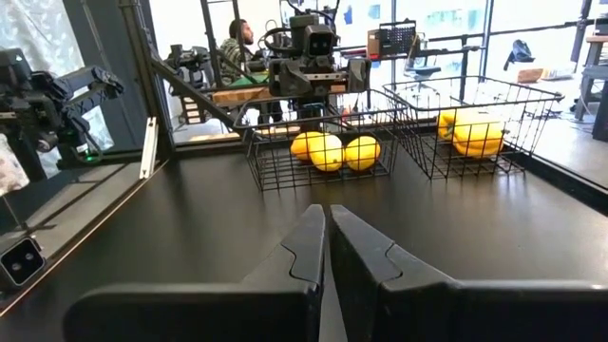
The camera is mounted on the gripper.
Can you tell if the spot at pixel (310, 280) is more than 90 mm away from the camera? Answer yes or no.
no
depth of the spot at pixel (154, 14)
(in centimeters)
336.2
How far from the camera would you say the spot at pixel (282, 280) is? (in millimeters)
61
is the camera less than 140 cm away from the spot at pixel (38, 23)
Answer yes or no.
no
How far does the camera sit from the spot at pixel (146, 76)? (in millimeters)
709
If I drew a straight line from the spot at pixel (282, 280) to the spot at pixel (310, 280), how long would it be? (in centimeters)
0.5
